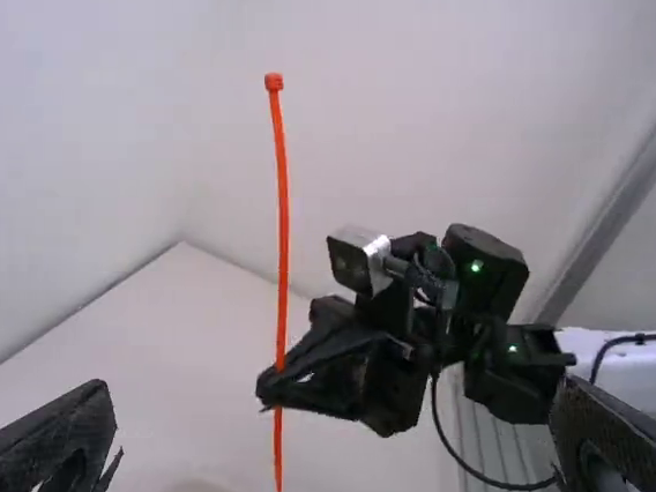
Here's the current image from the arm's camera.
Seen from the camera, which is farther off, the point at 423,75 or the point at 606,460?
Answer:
The point at 423,75.
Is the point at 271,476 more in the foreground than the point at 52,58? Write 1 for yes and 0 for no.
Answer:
0
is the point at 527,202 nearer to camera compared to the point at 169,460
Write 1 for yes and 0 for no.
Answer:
0
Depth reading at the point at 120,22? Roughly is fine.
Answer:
0.57m.
